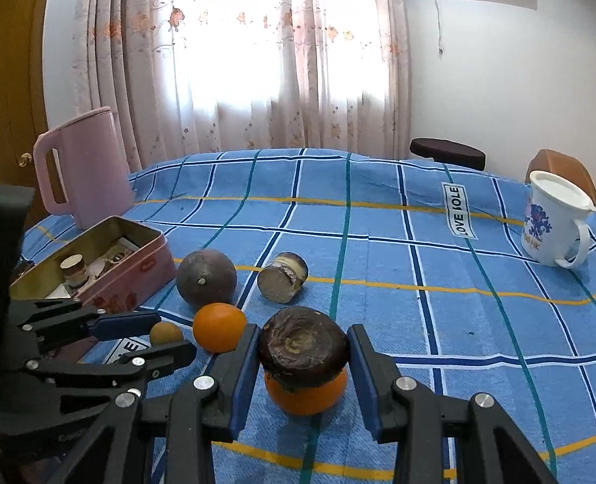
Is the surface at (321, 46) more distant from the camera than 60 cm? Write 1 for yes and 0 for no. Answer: 1
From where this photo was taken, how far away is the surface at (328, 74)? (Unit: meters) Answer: Maybe 1.428 m.
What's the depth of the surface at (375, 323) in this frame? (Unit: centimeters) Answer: Close to 19.1 cm.
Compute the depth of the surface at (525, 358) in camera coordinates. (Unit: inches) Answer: Around 5.3 in.
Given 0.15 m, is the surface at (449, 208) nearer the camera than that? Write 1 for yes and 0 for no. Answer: 0
